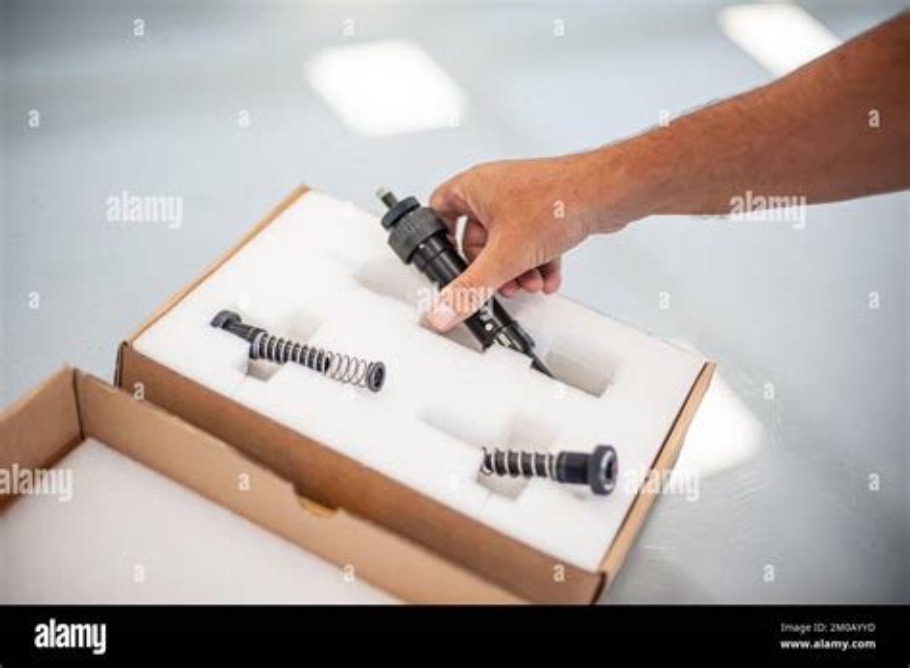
What is the Euclidean distance between the black metal part near (446, 267) and the coiled spring near (319, 361) in centimeters? Answer in JSON.
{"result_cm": 10.3}

Quick sanity check: the coiled spring near (319, 361) more than 60cm out from the camera? Answer in JSON.
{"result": true}

What's the camera depth reading for the white foam insert near (431, 377) in centimeters? Answer in JSON.
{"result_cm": 91.0}

Camera-to-pixel (14, 423) range in centimeters? Answer in JSON.
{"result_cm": 87.0}

If I'm looking through this camera, how far away is the cardboard box near (386, 492) in centimeters? Answer in JSON.
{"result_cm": 85.4}

depth from camera for the black metal part near (446, 267)
Use centimeters. Answer in JSON.
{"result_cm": 94.1}

If I'm looking through this camera, how far away is pixel (143, 503) in centimeters? Answer in JSON.
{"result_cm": 90.8}

what's the real distance pixel (14, 423) to the white foam insert near (431, 377)
Use centimeters. Answer in JSON.
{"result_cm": 23.5}

